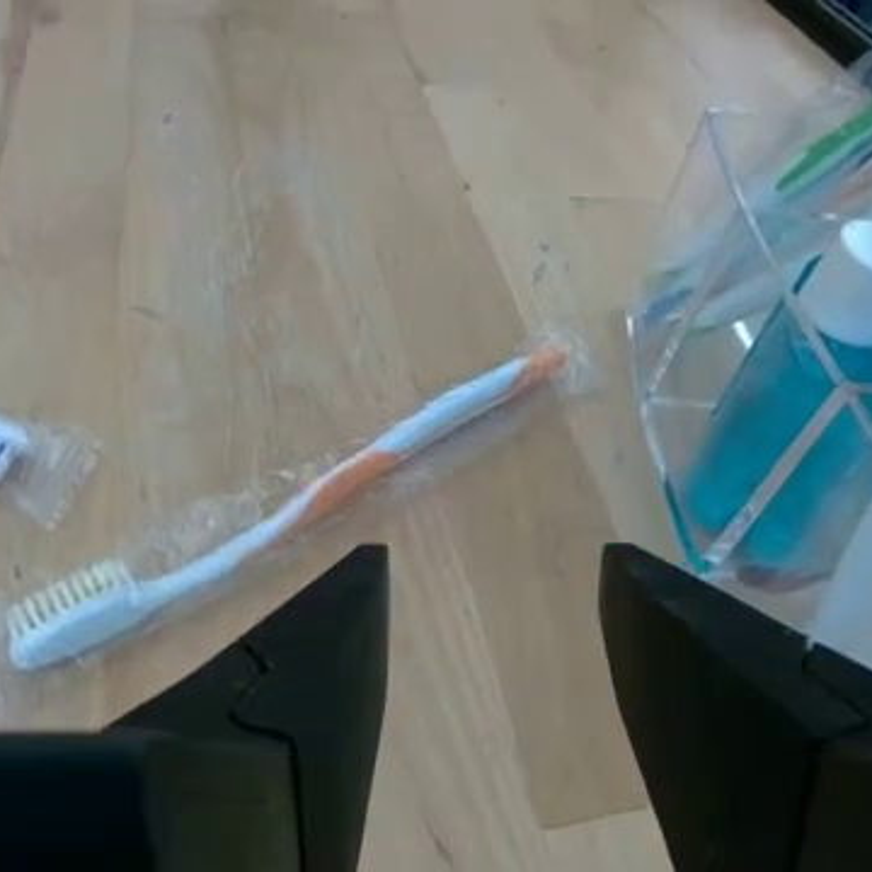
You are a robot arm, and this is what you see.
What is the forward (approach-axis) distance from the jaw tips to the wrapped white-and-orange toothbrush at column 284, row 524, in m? about 0.087 meters
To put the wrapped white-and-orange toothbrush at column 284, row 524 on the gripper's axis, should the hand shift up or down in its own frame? down
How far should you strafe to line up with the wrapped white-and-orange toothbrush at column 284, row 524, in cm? left by 4.5 centimeters
